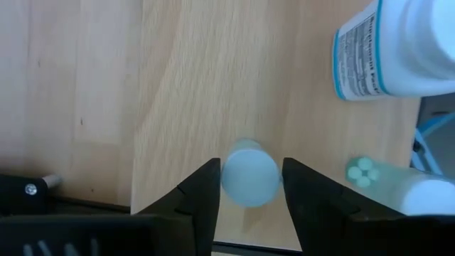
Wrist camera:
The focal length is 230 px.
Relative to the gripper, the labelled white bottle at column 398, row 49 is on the right.
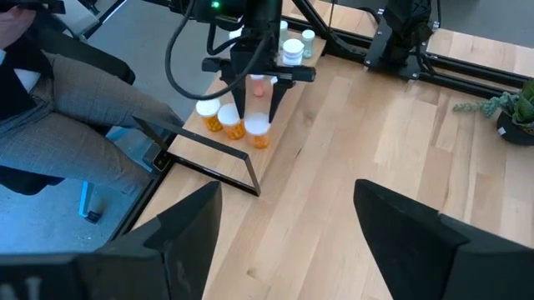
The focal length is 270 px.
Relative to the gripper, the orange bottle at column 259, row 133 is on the left.
